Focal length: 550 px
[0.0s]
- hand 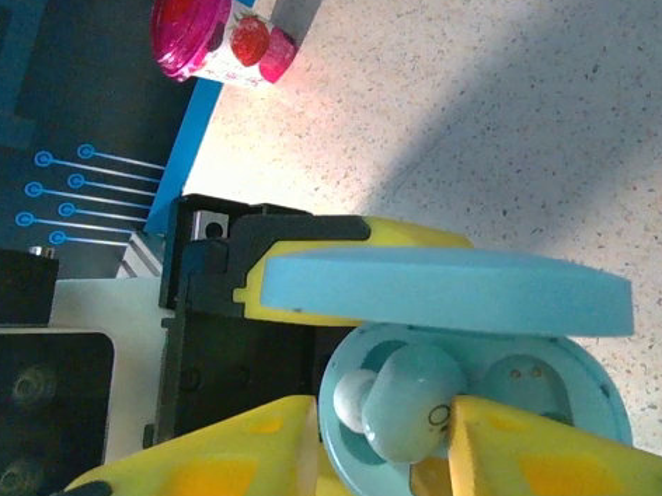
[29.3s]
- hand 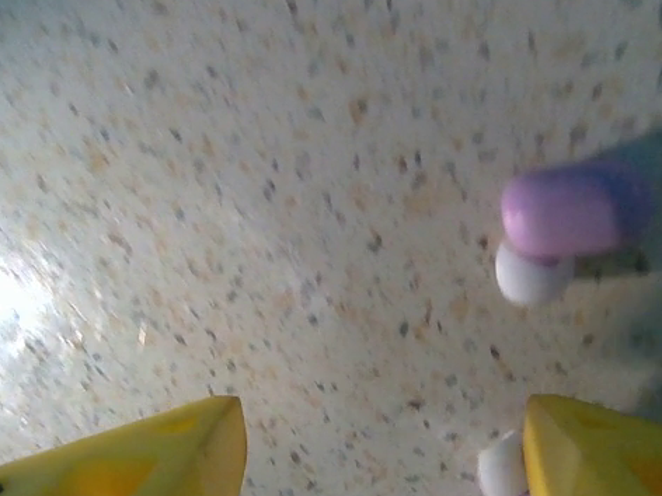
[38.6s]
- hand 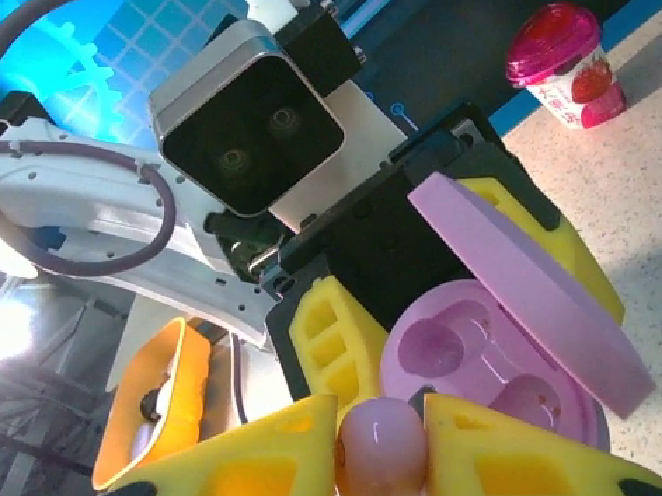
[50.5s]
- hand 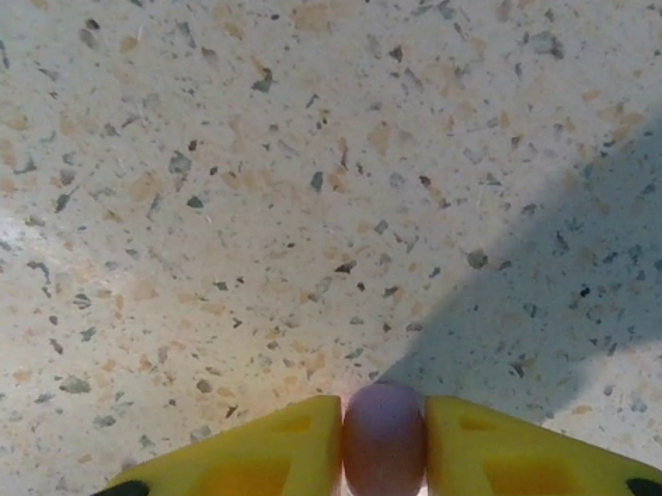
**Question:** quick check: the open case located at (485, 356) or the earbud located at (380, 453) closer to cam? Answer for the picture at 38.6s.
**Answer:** earbud

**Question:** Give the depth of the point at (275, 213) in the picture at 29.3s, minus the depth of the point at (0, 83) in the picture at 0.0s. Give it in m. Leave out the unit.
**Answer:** -0.443

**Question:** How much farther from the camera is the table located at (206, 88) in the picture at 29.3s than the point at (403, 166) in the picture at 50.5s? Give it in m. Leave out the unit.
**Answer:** 0.025

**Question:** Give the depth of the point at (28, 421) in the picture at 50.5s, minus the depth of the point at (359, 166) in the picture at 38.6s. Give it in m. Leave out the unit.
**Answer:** -0.093

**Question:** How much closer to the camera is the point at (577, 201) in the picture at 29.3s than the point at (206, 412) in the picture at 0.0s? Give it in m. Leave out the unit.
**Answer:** 0.082

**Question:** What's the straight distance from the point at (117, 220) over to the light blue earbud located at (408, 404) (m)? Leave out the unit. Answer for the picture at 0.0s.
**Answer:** 0.668

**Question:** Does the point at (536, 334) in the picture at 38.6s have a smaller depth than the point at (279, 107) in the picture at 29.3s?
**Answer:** Yes.

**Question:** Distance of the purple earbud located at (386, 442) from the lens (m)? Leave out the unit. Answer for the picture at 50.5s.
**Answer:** 0.087

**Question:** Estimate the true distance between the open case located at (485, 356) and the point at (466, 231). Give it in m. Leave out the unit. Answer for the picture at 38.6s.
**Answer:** 0.034

